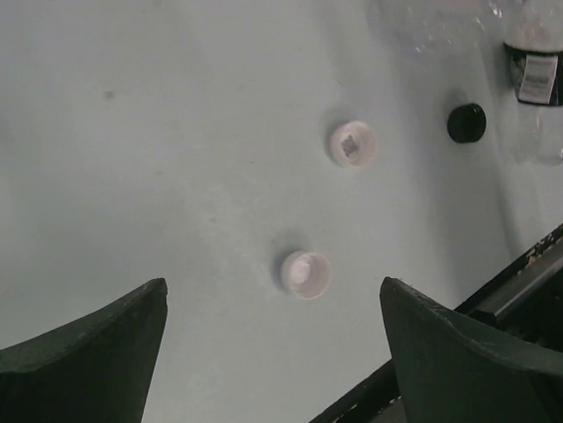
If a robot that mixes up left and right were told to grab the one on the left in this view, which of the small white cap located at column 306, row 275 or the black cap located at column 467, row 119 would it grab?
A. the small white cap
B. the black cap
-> B. the black cap
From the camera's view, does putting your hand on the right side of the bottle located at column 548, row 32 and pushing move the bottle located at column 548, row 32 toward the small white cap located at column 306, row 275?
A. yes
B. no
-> A. yes
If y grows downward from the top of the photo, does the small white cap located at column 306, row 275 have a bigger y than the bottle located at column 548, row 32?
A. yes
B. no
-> A. yes
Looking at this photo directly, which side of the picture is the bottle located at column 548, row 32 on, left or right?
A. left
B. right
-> B. right
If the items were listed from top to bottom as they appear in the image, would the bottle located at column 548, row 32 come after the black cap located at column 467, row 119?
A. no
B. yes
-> A. no
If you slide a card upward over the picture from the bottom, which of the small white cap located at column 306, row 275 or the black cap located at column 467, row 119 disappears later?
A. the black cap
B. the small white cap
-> A. the black cap
